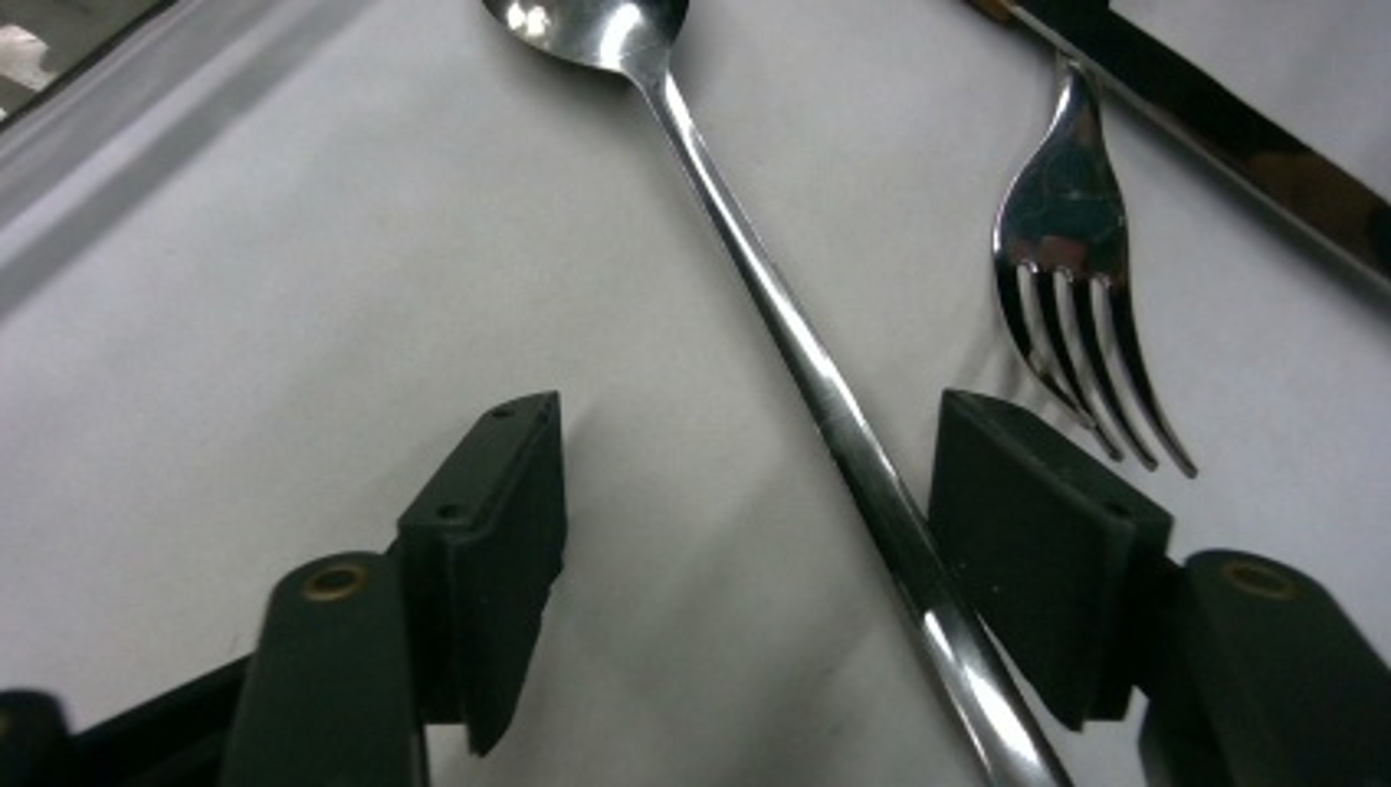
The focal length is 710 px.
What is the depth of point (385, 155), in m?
0.123
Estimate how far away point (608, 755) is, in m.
0.099
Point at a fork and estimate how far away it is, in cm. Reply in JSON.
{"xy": [1061, 244], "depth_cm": 12.3}
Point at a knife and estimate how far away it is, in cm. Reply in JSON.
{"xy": [1297, 181], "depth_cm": 12.2}
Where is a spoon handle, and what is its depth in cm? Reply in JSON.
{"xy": [1015, 755], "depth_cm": 10.1}
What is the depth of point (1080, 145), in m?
0.127
